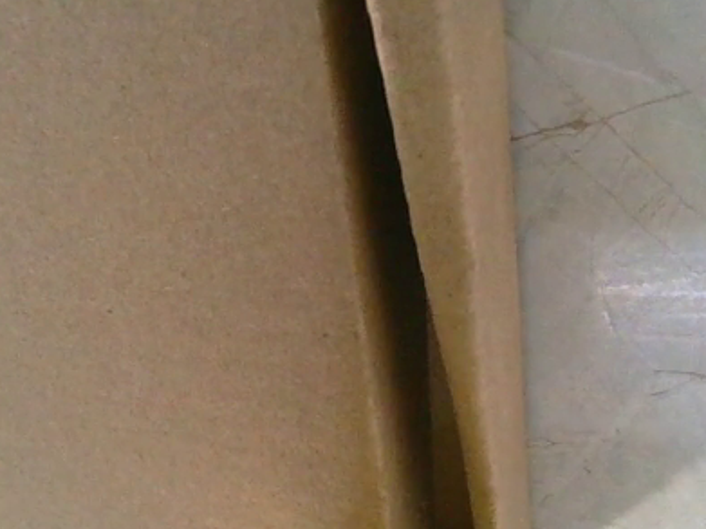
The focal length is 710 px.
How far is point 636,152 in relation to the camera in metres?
0.100

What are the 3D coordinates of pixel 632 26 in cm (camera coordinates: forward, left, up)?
(9.2, -3.6, 3.0)

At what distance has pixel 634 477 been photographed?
129 mm

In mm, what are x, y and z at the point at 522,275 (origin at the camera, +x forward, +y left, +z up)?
(118, -28, -2)

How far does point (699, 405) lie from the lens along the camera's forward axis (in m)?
0.116

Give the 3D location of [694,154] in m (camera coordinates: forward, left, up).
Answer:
(0.097, -0.046, 0.015)

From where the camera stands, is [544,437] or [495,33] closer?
[495,33]

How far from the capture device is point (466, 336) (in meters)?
0.082

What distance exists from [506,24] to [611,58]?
0.048 ft

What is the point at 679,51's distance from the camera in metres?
0.092

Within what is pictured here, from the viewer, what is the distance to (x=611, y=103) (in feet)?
0.323

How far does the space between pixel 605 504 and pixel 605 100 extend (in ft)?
0.265

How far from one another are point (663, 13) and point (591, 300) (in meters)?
0.044

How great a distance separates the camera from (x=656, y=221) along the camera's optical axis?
0.104 metres

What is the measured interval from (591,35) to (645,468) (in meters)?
0.078

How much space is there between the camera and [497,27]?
0.096 meters

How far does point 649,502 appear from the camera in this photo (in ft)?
0.430

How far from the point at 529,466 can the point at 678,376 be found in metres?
0.037
